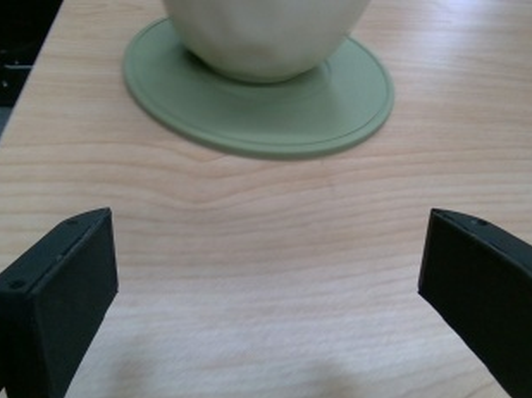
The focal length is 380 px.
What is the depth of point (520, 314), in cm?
6.7
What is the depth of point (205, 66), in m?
0.214
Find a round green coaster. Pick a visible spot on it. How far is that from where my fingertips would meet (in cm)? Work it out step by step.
Where the fingertips would meet: pixel (267, 231), depth ≈ 11.4 cm
Round green coaster: pixel (305, 116), depth ≈ 19.3 cm
Ahead = object depth − fingertip depth = 19.3 − 11.4 = 7.9 cm
Right of the fingertips ≈ 2.6 cm
Down from the fingertips ≈ -5.4 cm
Straight-line distance = √(ahead² + right² + down²) = √(7.9² + 2.6² + (-5.4)²) = 9.9 cm
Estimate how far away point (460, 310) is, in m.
0.082
